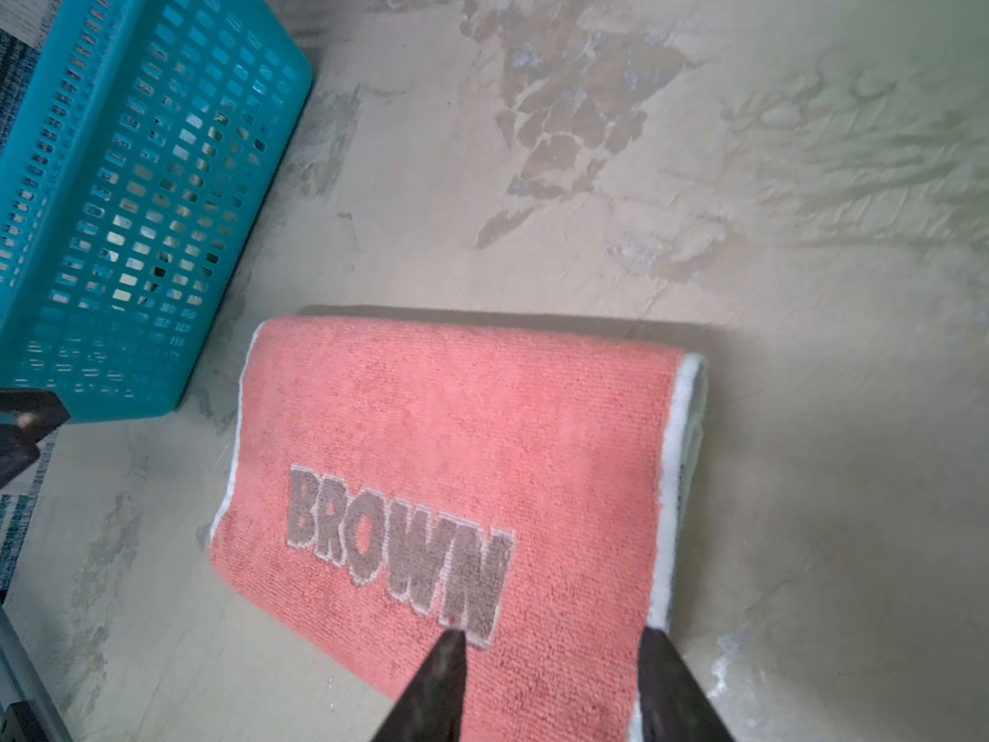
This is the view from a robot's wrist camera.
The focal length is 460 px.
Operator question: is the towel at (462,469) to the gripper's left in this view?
yes

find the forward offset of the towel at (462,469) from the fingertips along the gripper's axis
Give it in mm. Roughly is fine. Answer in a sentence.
Along where the gripper points, the separation between its tips and the towel at (462,469) is 90mm.

